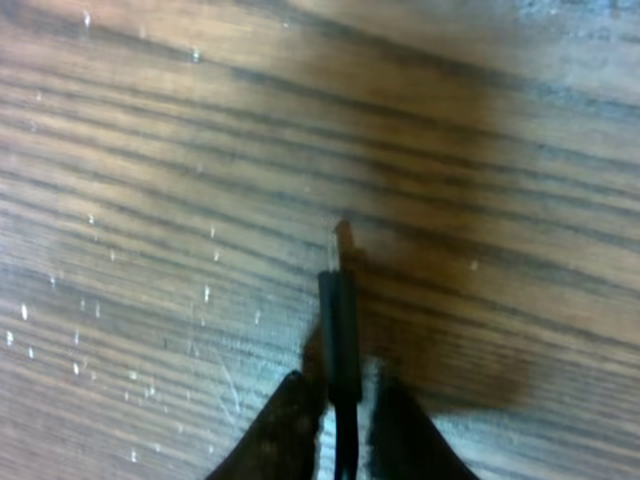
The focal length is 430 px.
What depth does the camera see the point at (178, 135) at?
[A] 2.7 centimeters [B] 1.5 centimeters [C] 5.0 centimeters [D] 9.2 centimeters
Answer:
[D]
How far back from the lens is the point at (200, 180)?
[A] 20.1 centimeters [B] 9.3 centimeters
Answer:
[B]
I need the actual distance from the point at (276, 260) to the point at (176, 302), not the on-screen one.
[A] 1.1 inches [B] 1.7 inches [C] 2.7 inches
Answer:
[A]
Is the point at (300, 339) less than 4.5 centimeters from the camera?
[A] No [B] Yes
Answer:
[A]
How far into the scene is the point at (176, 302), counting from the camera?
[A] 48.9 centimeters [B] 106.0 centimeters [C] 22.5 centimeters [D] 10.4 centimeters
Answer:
[D]
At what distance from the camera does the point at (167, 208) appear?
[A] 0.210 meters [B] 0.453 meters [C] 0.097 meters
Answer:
[C]
